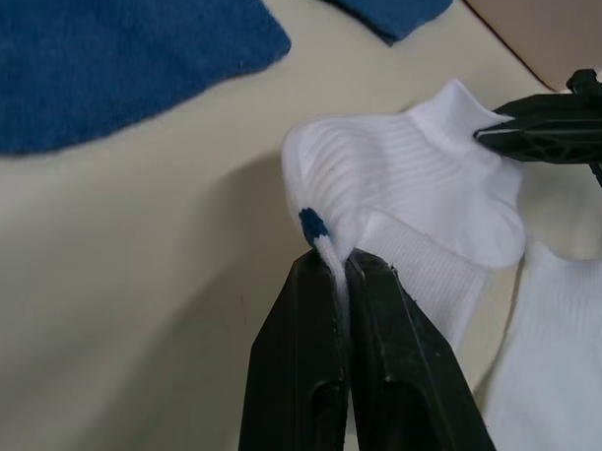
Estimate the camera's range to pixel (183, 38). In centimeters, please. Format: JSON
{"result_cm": 16.0}
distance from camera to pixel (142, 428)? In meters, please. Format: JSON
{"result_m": 0.103}
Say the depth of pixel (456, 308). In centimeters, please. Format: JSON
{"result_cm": 13.8}
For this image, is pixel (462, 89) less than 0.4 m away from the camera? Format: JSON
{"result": true}
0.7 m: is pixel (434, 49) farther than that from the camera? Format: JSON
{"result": false}
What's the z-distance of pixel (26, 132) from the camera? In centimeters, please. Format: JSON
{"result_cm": 11.9}
